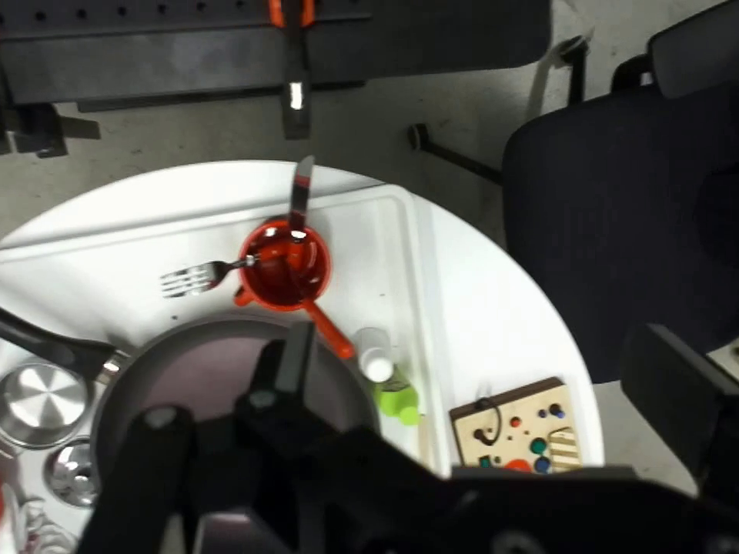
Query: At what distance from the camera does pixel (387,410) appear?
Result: Pixel (387,410) sits about 582 mm away.
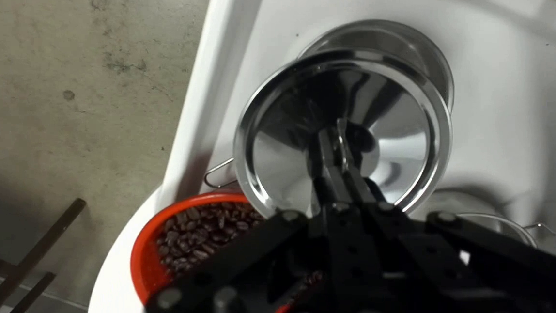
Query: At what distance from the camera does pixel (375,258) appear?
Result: Pixel (375,258) sits about 96 mm away.
